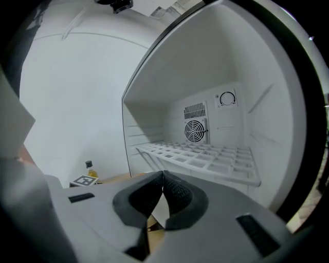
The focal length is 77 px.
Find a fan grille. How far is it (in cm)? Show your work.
Location: (195, 131)
Endpoints: (187, 123), (201, 139)
Size in pixels = sqrt((201 - 187)**2 + (139 - 123)**2) = 21 px
Actual size ~ 7.6 cm
Depth = focal length * actual size / size in pixels = 77 * 7.6 / 21 = 27.9 cm
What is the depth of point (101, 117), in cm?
44.0
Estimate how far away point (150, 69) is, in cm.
13.1
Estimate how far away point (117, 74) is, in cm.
49.0
